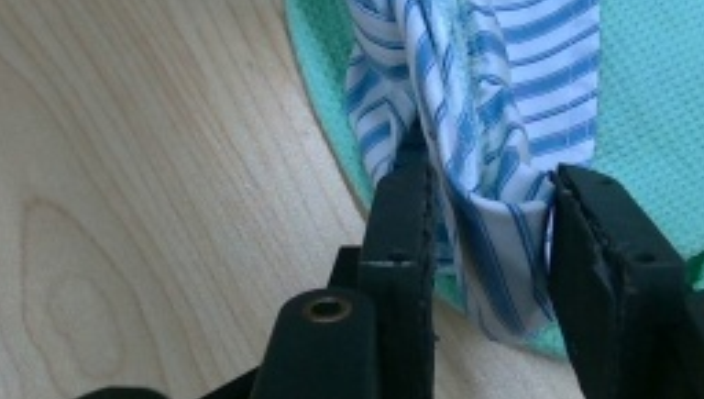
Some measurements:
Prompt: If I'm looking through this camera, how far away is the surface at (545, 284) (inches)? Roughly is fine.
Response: Estimated at 4 in.

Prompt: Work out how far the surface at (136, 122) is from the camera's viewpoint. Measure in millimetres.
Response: Estimated at 155 mm.

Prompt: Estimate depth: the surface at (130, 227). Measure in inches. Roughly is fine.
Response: The surface at (130, 227) sits about 6 in away.

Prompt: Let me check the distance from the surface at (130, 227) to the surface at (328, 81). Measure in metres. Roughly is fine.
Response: Straight line: 0.06 m.

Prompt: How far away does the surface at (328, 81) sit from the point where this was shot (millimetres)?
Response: It's 157 mm away.

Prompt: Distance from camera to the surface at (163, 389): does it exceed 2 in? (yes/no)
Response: Yes.

